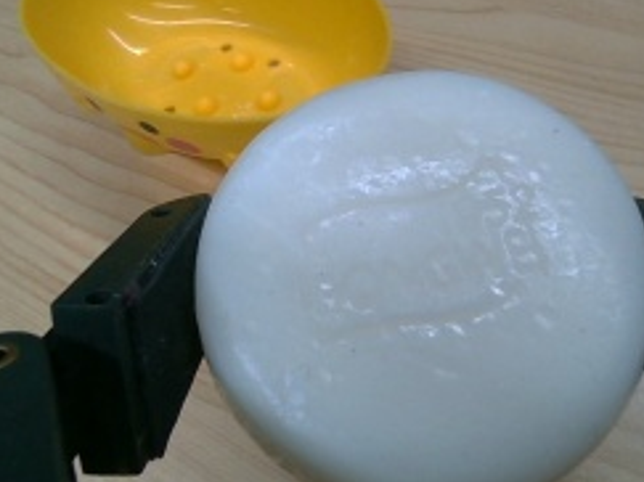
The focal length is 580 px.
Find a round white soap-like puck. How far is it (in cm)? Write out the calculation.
Location: (425, 266)
Endpoints: (222, 183), (629, 394)
Span in pixels = √((629 − 222)² + (394 − 183)²) = 458 px
True span ≈ 6.1 cm
Distance = focal length × true span ÷ span in pixels = 580 × 6.1 ÷ 458 = 7.7 cm
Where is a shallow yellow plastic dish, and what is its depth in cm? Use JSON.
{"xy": [200, 22], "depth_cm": 20.4}
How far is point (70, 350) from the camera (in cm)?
6.8
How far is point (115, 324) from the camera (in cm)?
6.7
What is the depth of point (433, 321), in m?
0.072
